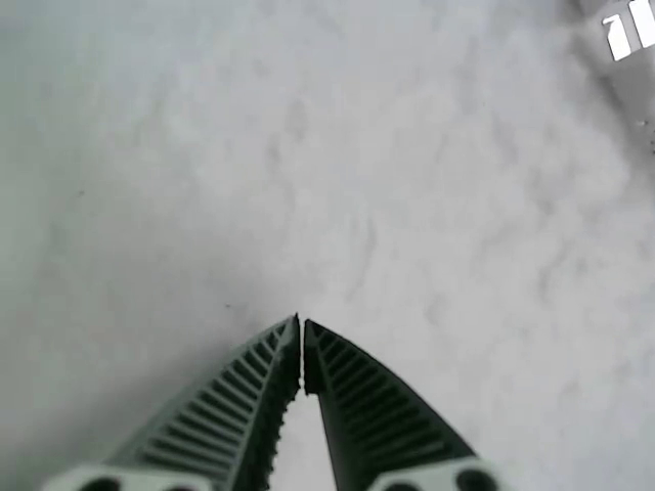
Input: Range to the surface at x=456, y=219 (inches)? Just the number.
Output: 6
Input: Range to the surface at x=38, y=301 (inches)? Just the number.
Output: 5
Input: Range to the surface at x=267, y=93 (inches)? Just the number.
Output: 6
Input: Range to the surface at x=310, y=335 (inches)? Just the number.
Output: 5
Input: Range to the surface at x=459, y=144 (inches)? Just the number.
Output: 6
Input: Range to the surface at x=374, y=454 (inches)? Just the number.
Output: 3
